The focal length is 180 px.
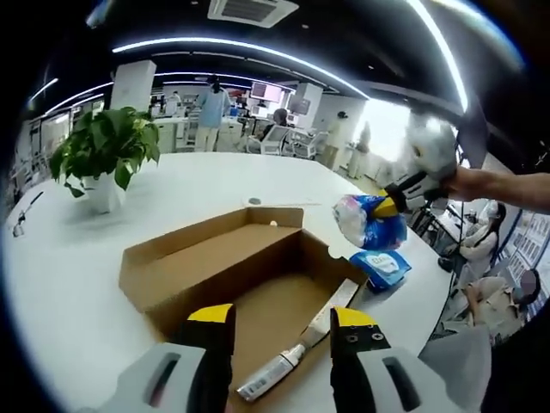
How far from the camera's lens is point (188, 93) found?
442.8cm

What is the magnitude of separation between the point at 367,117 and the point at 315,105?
1.682 metres

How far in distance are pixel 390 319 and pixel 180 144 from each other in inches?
133.44

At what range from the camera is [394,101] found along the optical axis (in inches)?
126.83

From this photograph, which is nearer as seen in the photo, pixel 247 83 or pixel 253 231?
pixel 253 231

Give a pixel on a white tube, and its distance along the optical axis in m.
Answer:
(271,376), 0.161 m

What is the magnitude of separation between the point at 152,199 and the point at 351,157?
4204 millimetres

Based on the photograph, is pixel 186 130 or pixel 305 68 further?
pixel 305 68

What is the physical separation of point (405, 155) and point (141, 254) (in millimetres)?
4868

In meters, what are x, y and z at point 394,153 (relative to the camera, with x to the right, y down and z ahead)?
(2.812, -1.744, 3.653)

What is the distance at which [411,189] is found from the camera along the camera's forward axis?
22.9 centimetres

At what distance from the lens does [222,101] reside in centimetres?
199.3

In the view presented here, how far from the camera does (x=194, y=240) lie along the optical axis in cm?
32.2

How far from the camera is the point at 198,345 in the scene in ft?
0.177

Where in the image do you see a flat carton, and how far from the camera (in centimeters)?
[275,305], 28.1 centimeters

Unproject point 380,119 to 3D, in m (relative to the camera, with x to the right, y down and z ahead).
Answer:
(2.583, -2.749, 3.689)

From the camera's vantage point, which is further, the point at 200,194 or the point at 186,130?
the point at 186,130

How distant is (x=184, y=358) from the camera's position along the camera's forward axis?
0.143 feet

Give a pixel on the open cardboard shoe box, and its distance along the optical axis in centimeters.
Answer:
(180,267), 23.3 centimeters

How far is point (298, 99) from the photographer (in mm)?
2862
